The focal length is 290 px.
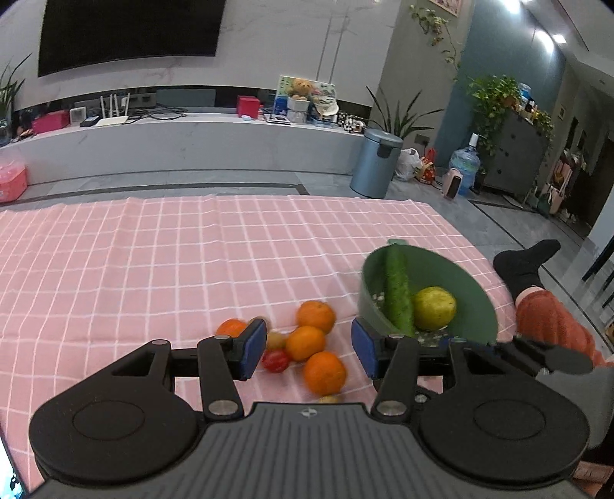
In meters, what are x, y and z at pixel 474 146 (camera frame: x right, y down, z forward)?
(1.390, -0.911, 1.965)

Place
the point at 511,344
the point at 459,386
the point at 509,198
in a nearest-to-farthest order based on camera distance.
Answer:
the point at 459,386 → the point at 511,344 → the point at 509,198

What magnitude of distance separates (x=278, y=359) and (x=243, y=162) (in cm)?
154.9

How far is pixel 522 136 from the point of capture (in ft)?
6.510

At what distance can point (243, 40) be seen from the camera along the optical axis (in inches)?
52.38

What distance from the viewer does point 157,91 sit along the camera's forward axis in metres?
1.388

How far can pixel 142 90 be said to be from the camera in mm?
1327

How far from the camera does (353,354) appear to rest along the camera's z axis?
0.319 meters

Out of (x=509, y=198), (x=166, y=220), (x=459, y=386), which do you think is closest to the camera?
(x=459, y=386)

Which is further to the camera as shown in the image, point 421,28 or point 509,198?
point 509,198

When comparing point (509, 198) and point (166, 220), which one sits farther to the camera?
point (509, 198)

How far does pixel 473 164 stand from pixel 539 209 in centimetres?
162.4

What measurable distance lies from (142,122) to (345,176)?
1337 millimetres

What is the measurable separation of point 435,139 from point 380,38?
996 millimetres

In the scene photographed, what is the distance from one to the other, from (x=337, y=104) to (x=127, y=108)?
1392mm

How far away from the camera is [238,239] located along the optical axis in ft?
1.473

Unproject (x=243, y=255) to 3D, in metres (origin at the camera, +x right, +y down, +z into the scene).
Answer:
(-0.095, -0.002, 0.420)

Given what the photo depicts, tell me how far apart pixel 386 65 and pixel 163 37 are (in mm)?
1478

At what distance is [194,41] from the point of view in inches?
46.35

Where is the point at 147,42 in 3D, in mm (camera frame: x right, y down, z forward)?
(-894, -1201, 1076)

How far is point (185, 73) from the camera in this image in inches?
53.64

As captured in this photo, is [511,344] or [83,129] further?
[83,129]

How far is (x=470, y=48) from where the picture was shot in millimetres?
1568
